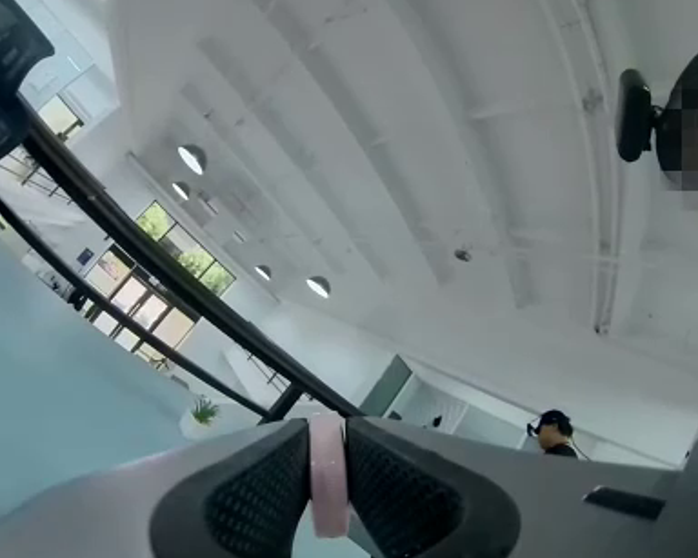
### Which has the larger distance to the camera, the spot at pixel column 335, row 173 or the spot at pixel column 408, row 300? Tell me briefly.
Farther: the spot at pixel column 408, row 300

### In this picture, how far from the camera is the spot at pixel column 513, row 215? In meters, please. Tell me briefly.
About 2.88m from the camera.

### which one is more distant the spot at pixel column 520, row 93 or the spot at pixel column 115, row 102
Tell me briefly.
Farther: the spot at pixel column 115, row 102

